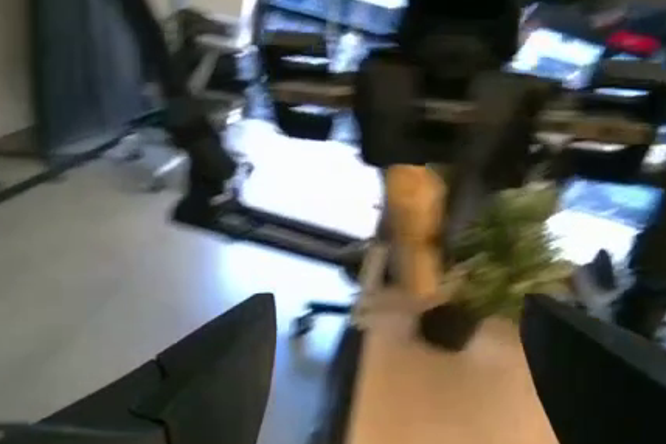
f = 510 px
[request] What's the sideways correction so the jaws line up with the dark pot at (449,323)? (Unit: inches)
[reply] 3.3 in to the right
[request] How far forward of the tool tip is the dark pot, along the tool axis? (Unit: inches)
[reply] 14.8 in
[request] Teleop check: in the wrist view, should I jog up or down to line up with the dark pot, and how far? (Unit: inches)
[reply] 9.1 in down
